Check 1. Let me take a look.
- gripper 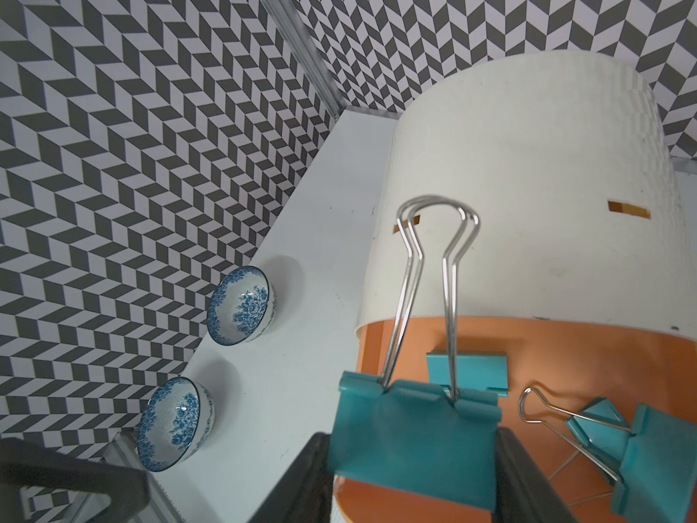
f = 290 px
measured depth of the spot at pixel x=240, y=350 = 0.498 m
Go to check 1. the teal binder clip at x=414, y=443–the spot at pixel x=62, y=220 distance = 0.557 m
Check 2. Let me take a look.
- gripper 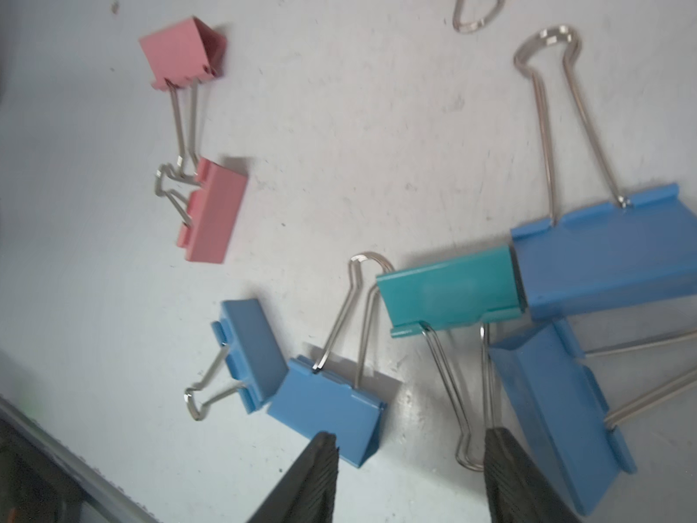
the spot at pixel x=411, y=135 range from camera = 0.121 m
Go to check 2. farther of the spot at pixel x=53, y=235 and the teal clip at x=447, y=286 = the spot at pixel x=53, y=235
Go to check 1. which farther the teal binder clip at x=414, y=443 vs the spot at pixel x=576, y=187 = the spot at pixel x=576, y=187
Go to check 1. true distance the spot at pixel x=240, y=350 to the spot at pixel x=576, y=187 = 0.493 m
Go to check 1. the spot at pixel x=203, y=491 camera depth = 0.433 m
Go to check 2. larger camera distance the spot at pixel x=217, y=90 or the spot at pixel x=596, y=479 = the spot at pixel x=217, y=90
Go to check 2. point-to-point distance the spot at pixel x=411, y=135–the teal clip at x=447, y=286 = 0.062 m
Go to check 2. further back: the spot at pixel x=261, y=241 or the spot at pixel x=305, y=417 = the spot at pixel x=261, y=241
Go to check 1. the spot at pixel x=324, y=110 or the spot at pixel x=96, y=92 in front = the spot at pixel x=96, y=92
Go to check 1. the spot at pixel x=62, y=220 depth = 0.451 m
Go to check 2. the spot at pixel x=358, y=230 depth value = 0.130 m
